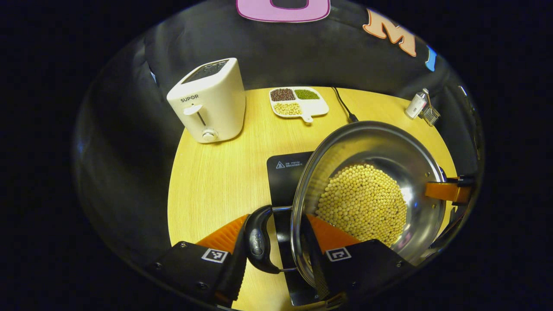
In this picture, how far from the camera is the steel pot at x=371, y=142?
Roughly 17.7 cm from the viewpoint.
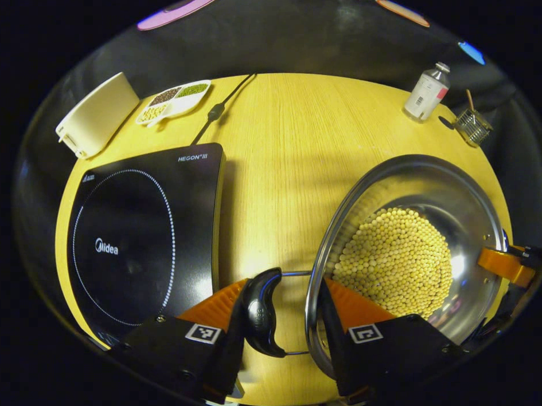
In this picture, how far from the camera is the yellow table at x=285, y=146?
Roughly 22.2 cm from the viewpoint.
